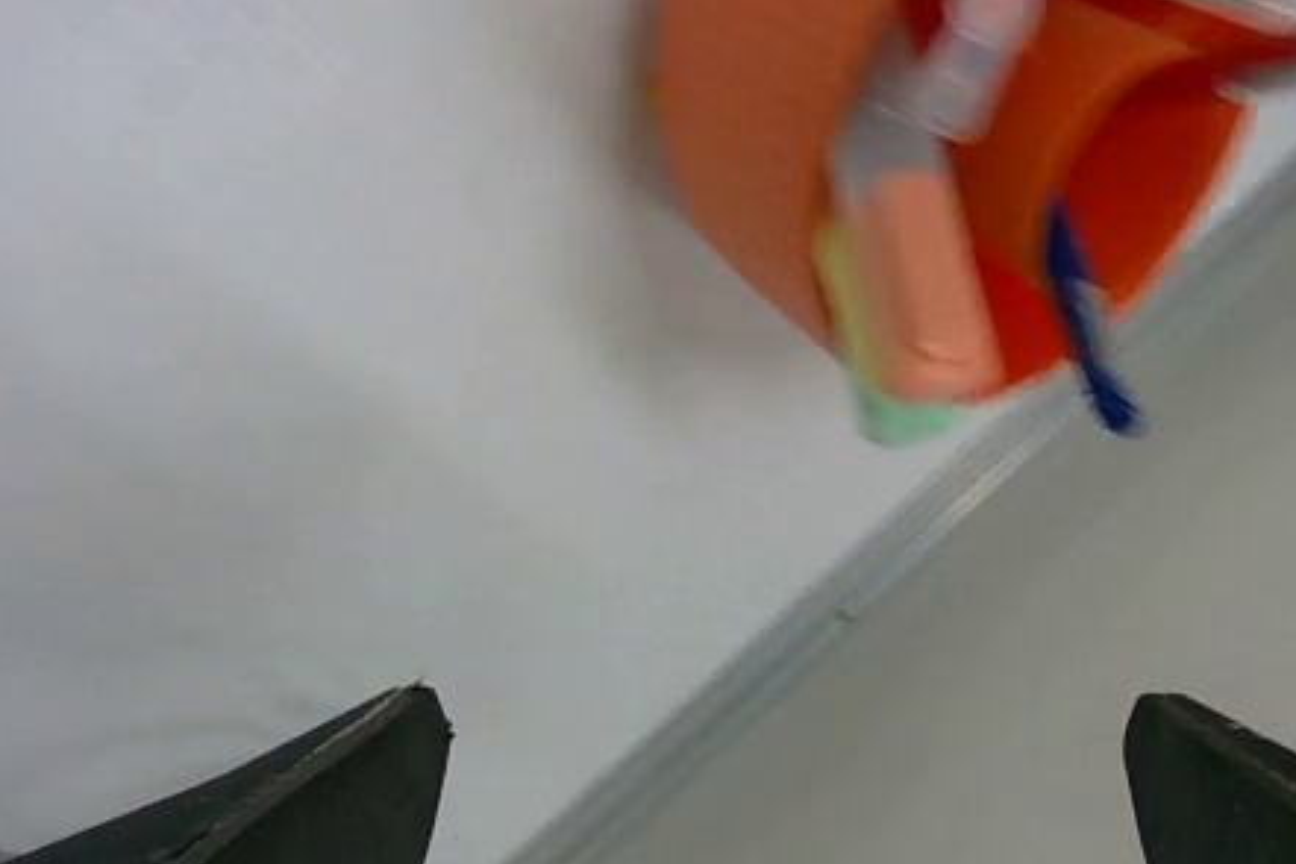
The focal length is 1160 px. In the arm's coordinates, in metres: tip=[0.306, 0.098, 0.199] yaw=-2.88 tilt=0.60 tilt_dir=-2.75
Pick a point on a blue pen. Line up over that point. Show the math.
Blue pen: at (1071, 280)
Spot straight below the gripper: (313, 161)
Error right in the picture: about 0.139 m
Error up in the picture: about -0.028 m
Picture right, in the arm's axes = (cos(yaw), sin(yaw)) = (cos(-2.88), sin(-2.88)) = (-0.966, -0.259)
Picture up, in the arm's axes = (-sin(yaw), cos(yaw)) = (0.259, -0.966)
Move = error right * picture right + error up * picture up = 0.139 * (-0.966, -0.259) + (-0.028) * (0.259, -0.966) = (-0.142, -0.009) m
Target = tip + move = (0.306, 0.098) + (-0.142, -0.009) = (0.164, 0.089) m
Distance to move = sqrt((-0.142)^2 + (-0.009)^2) = 0.142 m
Already lined up (within 0.02 m)? 0.142 >= 0.02, so no
